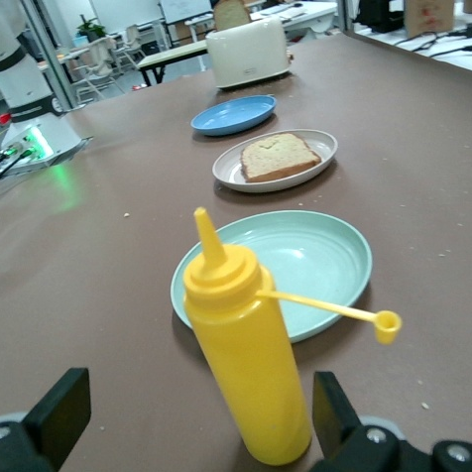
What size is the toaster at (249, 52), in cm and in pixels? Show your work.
Actual size ≈ 22.4 cm
Endpoints: (211, 62), (285, 44)
Apparent size = sqrt((285 - 211)^2 + (62 - 44)^2) = 76 px
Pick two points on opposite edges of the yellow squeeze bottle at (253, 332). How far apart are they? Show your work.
Actual size ≈ 4.3 cm
Endpoints: (201, 347), (283, 324)
Apparent size = sqrt((283 - 201)^2 + (347 - 324)^2) = 85 px
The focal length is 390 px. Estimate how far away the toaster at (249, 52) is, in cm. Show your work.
Distance from the camera = focal length * actual size / apparent size = 390 * 22.4 / 76 = 114.9 cm
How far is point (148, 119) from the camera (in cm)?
112.3
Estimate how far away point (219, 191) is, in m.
0.61
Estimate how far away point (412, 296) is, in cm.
33.3
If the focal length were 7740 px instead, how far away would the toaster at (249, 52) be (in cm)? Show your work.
Distance from the camera = focal length * actual size / apparent size = 7740 * 22.4 / 76 = 2281.3 cm
